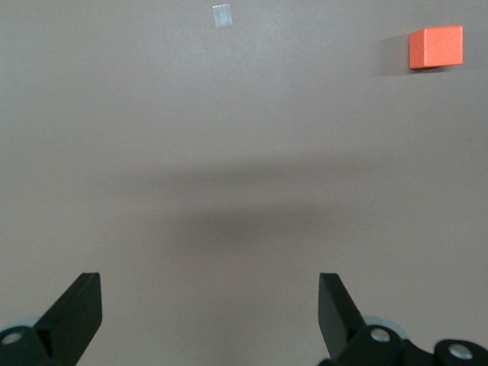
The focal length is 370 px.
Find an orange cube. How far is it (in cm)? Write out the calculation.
Pixel: (436, 47)
Opposite edges: (435, 26), (437, 65)
Size in the image = √((437 - 435)² + (65 - 26)²) = 39 px
True size ≈ 4.9 cm
Depth = focal length × true size / size in the image = 370 × 4.9 / 39 = 46.5 cm
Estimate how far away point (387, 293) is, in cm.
56.0
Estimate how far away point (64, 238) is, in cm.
57.0
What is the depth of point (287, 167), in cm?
54.1
